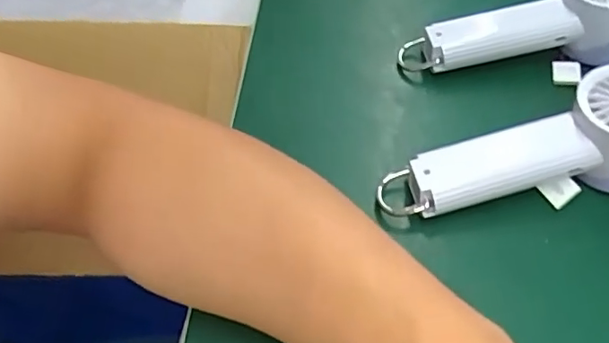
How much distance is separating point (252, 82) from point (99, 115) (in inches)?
6.90

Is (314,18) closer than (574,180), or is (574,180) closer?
(574,180)

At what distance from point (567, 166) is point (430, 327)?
0.505 ft

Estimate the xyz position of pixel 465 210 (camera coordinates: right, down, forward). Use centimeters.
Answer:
(10.4, 2.5, 34.5)

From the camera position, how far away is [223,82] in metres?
0.500

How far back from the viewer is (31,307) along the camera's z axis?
1.661ft

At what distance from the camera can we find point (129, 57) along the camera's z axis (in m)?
0.496

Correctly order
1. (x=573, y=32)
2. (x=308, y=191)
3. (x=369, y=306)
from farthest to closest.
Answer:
(x=573, y=32) → (x=308, y=191) → (x=369, y=306)

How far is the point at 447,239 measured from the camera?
0.352 m

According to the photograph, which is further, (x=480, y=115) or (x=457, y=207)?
(x=480, y=115)

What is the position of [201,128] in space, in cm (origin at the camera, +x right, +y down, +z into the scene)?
(-5.7, -2.5, 32.0)

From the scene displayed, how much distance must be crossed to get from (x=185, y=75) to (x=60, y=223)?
206 mm

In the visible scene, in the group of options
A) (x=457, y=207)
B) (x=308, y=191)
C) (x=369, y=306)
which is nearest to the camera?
(x=369, y=306)

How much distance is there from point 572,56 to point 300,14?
0.227 meters

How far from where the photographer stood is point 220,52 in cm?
48.3

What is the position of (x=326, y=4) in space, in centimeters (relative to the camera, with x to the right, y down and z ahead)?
(2.0, -14.1, 45.1)

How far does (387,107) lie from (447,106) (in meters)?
0.049

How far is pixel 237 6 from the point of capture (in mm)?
644

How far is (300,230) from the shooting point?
0.908 ft

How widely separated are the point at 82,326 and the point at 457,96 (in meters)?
0.367

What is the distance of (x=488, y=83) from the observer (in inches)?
16.16

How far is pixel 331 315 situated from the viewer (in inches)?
10.00

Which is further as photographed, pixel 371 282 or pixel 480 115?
pixel 480 115
